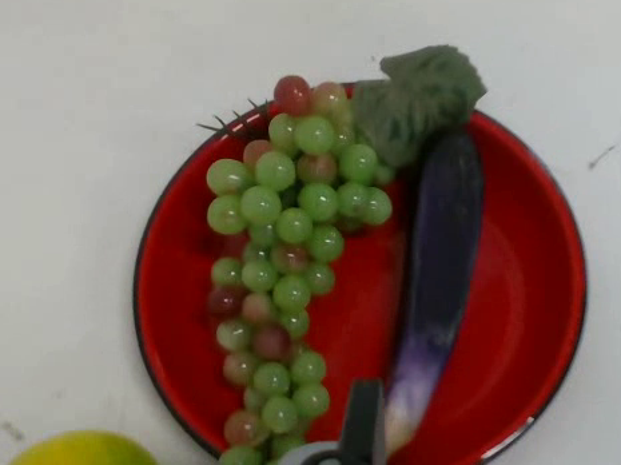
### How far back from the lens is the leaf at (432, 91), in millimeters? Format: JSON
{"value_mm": 453}

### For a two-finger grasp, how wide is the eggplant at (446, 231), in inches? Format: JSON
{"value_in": 1.2}

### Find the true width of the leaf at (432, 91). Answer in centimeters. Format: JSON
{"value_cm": 5.2}

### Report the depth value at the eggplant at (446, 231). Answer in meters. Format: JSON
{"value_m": 0.433}

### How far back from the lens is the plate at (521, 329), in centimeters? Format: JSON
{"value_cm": 46.1}

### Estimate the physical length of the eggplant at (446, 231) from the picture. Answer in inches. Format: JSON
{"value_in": 6.8}

